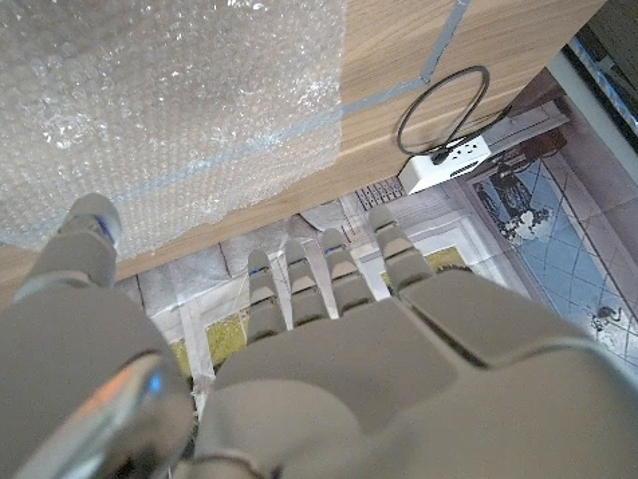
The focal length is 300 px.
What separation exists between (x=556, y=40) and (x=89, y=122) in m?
0.544

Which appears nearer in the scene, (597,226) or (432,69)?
(432,69)

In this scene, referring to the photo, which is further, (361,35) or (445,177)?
(445,177)

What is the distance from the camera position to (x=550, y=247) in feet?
2.064

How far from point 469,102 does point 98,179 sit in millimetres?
501

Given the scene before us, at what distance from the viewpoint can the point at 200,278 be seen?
0.564 meters

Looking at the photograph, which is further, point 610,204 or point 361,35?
point 610,204

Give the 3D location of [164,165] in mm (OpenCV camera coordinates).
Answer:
(-172, -75, 309)

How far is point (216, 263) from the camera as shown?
57.4cm

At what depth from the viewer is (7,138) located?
0.200 meters

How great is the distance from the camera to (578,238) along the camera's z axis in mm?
625

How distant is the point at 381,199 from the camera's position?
631 millimetres

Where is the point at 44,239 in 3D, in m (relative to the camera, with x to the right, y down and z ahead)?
(-0.344, 0.000, 0.327)

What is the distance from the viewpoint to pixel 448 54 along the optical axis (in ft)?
1.173

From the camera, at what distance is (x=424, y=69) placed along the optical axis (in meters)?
0.362

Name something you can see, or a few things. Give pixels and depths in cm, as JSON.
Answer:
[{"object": "bubble wrap", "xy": [93, 106], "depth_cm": 21.1}, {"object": "power strip", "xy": [449, 157], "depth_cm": 57.9}]

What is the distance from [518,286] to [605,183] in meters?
0.237

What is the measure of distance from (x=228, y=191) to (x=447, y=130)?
1.219 ft
